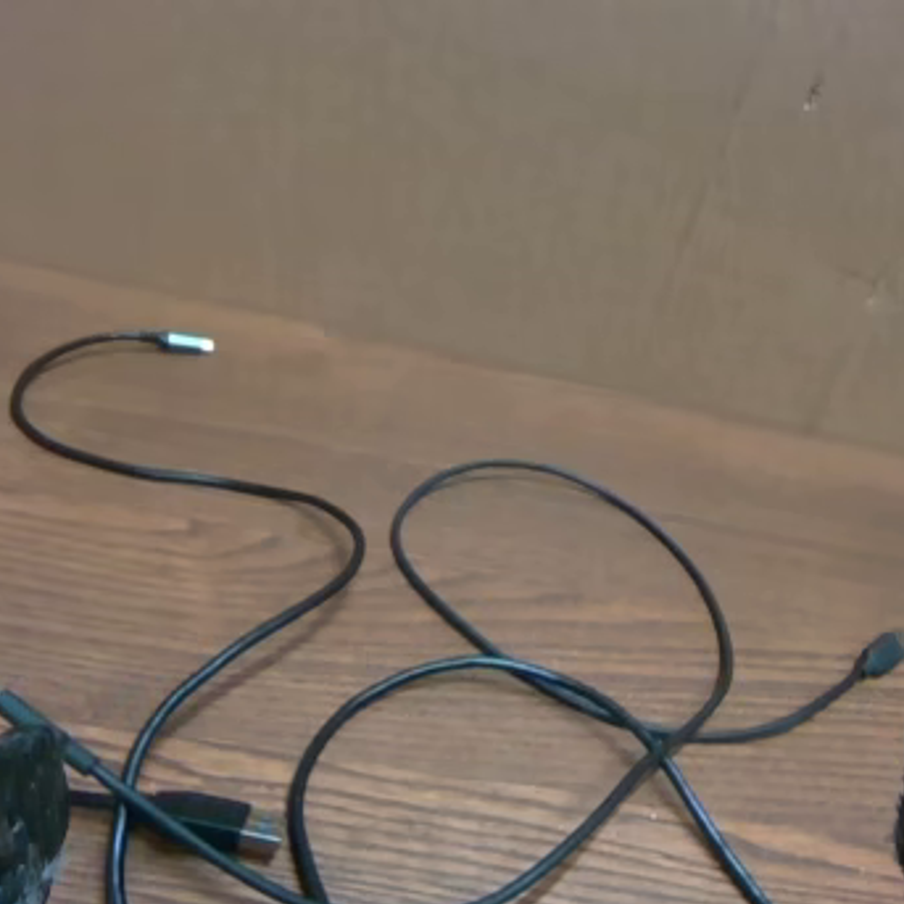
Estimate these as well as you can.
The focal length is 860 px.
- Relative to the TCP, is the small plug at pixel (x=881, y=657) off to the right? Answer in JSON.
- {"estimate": true}
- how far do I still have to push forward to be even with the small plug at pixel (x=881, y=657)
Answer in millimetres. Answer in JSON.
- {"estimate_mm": 265}
